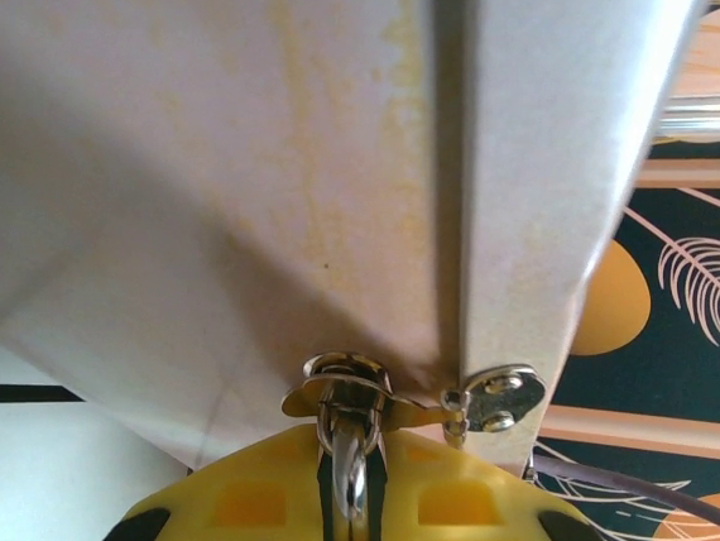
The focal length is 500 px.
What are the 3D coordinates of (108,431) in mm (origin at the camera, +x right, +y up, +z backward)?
(-69, -44, -134)

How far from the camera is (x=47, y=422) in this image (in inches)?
4.50

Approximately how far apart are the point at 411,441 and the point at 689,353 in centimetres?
69.7

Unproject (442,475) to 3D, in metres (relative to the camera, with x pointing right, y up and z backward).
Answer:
(0.012, -0.030, -0.073)

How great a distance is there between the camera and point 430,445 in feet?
0.274

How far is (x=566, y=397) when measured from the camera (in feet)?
2.169

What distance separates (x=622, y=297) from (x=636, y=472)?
220 millimetres

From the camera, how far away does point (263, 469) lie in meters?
0.073

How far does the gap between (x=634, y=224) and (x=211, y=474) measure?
0.746 metres

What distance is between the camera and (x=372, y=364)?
76 mm

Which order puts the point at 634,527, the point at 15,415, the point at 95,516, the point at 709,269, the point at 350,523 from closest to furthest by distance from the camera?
the point at 350,523, the point at 15,415, the point at 95,516, the point at 634,527, the point at 709,269

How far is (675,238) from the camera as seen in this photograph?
68.0 centimetres

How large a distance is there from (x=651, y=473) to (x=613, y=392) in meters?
0.103

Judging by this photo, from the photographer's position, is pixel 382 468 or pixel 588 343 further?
pixel 588 343

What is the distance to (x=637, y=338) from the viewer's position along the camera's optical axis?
0.660 m

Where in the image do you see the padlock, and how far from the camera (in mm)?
(349, 472), 66 mm

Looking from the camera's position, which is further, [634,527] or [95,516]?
[634,527]

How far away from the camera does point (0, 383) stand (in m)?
0.102
